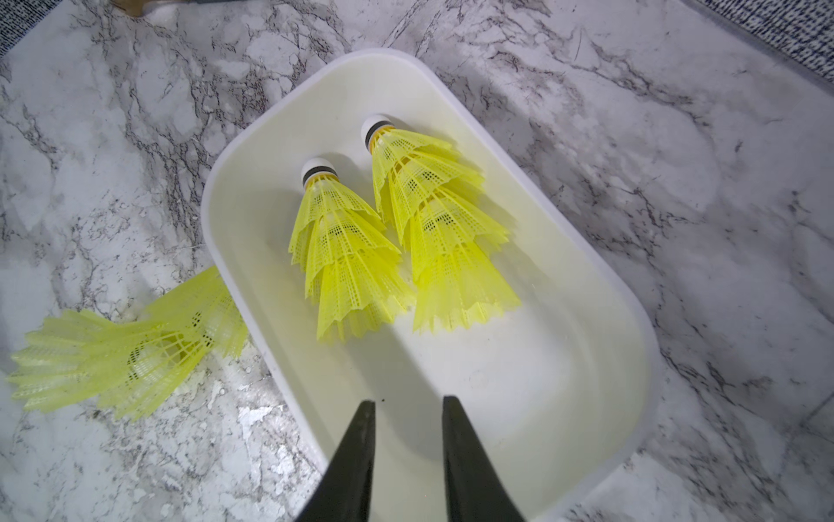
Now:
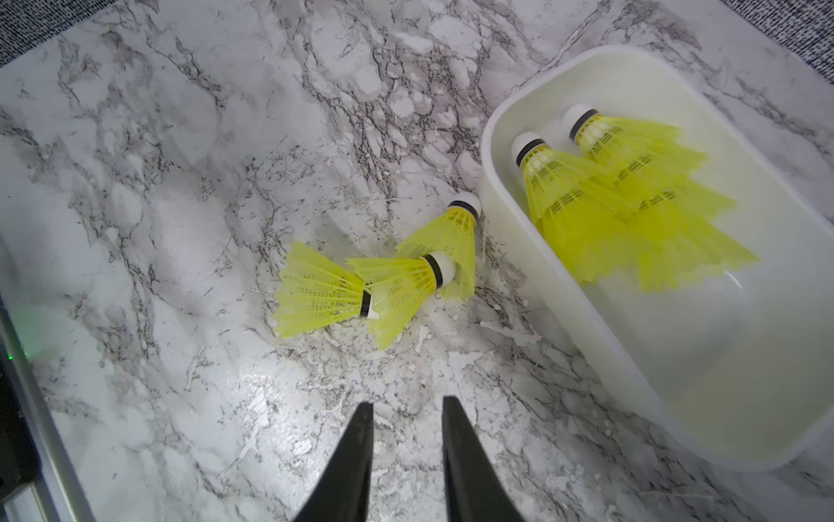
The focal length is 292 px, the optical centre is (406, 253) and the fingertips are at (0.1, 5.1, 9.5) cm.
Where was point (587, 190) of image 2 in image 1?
[343, 226]
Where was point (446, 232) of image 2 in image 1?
[206, 287]
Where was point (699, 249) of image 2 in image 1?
[456, 288]
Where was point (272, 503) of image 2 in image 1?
out of view
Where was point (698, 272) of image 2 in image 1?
[453, 317]
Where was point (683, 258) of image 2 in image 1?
[441, 300]
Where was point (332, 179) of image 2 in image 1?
[145, 231]
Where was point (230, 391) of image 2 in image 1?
[45, 453]
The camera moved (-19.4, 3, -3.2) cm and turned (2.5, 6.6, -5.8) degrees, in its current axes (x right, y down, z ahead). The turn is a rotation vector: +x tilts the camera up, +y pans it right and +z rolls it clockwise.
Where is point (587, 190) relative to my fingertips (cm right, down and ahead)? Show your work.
In image 1: (343, 226)
Lens distortion: small
Without the rotation = (343, 226) rotated by (-2.5, -6.6, 5.8) degrees = (310, 230)
Shift in x = 310 - 587 = -277 px
Pixels from centre = 310 - 406 = -96 px
Depth = (focal length * move right - pixels from centre * move ahead) / shift = (292 * (-19.4) - (-96) * (-3.2)) / (-277) = (-5664.8 - 307.2) / (-277) = -5972 / (-277) = 21.6 cm
Right of the camera ≈ 13.5 cm
Down from the camera ≈ -4.3 cm
From the fingertips = (right, down, depth) - fingertips = (13.5, -4.3, 21.6) - (0.1, 5.1, 9.5) = (13.4, -9.4, 12.1) cm
Is that point where the fingertips would close? no
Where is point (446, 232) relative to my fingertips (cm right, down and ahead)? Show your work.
In image 1: (206, 287)
Lens distortion: small
Without the rotation = (206, 287) rotated by (-2.5, -6.6, 5.8) degrees = (148, 280)
Shift in x = 148 - 446 = -298 px
Pixels from centre = 148 - 406 = -258 px
Depth = (focal length * move right - pixels from centre * move ahead) / shift = (292 * (-19.4) - (-258) * (-3.2)) / (-298) = (-5664.8 - 825.6) / (-298) = -6490.4 / (-298) = 21.8 cm
Right of the camera = (x - centre x) * depth / focal length = (446 - 406) * 21.8 / 292 = 3.0 cm
Down from the camera = (y - centre y) * depth / focal length = (232 - 253) * 21.8 / 292 = -1.6 cm
From the fingertips = (right, down, depth) - fingertips = (3.0, -1.6, 21.8) - (0.1, 5.1, 9.5) = (2.9, -6.7, 12.3) cm
Is that point where the fingertips would close? no
